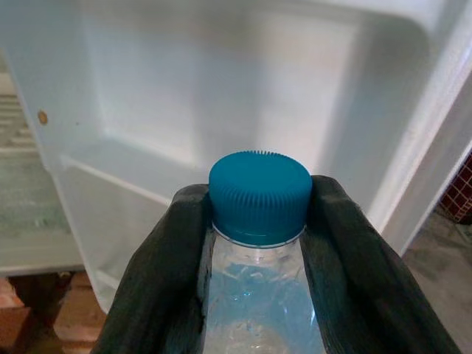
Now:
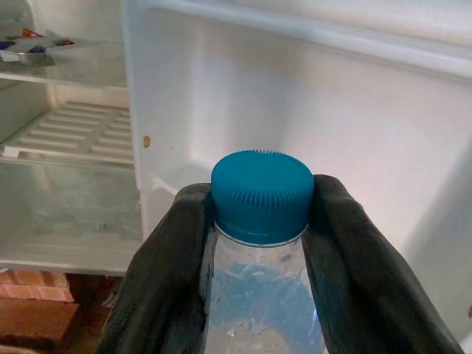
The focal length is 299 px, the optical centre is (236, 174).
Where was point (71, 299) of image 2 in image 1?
[21, 304]
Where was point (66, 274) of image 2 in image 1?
[8, 278]
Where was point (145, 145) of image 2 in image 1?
[42, 122]
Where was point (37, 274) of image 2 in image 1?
out of view
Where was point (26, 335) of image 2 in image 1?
out of view
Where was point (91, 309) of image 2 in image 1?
[47, 310]
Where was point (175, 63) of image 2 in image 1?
[58, 29]
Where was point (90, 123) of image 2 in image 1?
[10, 115]
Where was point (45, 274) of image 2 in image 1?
out of view
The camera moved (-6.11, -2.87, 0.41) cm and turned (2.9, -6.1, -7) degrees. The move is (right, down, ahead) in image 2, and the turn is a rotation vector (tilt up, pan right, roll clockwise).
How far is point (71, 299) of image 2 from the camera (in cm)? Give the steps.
In image 1: (21, 304)
Lens distortion: small
With the camera's turn undone = (21, 304) rotated by (-2.9, 6.1, 7) degrees = (48, 288)
Disparity in x = 48 - 71 = -23 px
Pixels from centre = 48 - 236 = -188 px
Depth = (focal length * move right - pixels from centre * move ahead) / disparity = (299 * (-6.11) - (-188) * 0.41) / (-23) = (-1826.89 - (-77.08)) / (-23) = -1749.81 / (-23) = 76.1 cm
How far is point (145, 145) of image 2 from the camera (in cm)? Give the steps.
In image 1: (42, 122)
Lens distortion: small
With the camera's turn undone = (42, 122) rotated by (-2.9, 6.1, 7) degrees = (92, 120)
Disparity in x = 92 - 145 = -53 px
Pixels from centre = 92 - 236 = -144 px
Depth = (focal length * move right - pixels from centre * move ahead) / disparity = (299 * (-6.11) - (-144) * 0.41) / (-53) = (-1826.89 - (-59.04)) / (-53) = -1767.85 / (-53) = 33.4 cm
